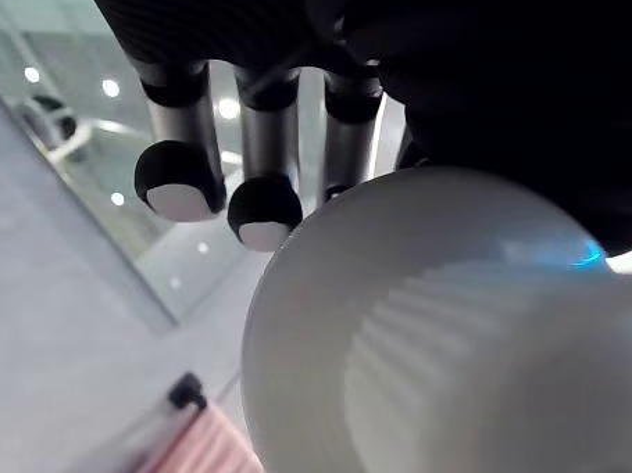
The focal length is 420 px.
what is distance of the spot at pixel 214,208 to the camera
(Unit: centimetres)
11.4
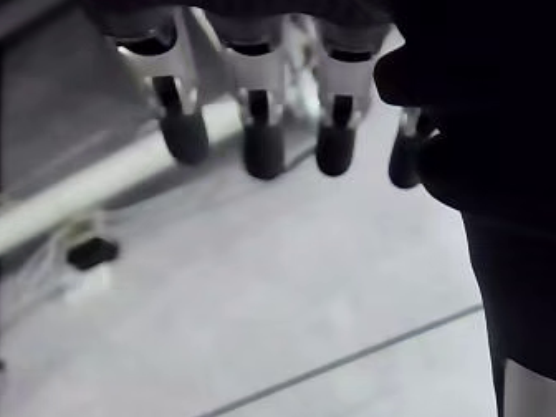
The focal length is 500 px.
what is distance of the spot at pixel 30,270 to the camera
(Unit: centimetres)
88.3
